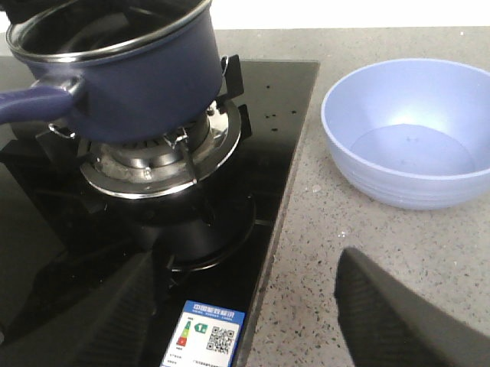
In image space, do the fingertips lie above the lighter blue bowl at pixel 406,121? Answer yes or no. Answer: No.
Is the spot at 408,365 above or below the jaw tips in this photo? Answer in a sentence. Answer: The spot at 408,365 appears below the jaw tips in the photo.
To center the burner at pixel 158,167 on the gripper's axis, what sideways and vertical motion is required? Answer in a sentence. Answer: It's 8.5 cm left and 5.2 cm down.
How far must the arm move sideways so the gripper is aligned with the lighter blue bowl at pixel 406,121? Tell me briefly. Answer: Probably 15.8 cm right.
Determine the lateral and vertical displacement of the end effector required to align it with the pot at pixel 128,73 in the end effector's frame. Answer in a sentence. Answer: It's 8.6 cm left and 4.4 cm up in the gripper's frame.
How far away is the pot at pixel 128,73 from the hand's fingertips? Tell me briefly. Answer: Around 21.2 cm to the pot.
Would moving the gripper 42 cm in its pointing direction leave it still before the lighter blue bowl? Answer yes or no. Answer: no
